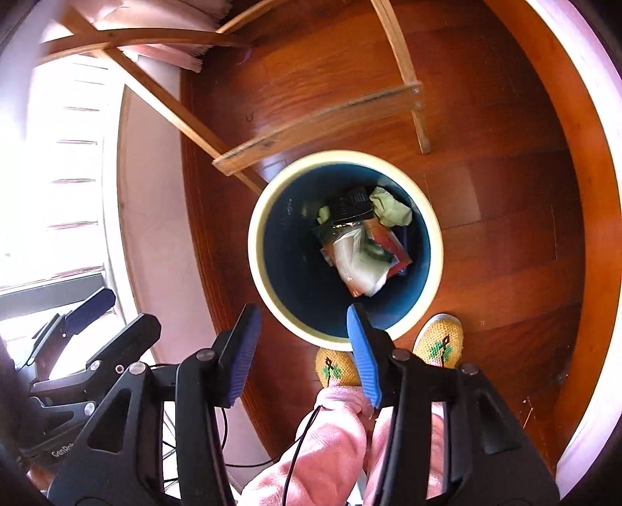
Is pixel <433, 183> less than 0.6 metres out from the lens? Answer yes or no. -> Yes
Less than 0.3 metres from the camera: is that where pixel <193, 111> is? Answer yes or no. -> No
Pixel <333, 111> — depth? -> 0.321 metres
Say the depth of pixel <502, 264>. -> 0.357 metres
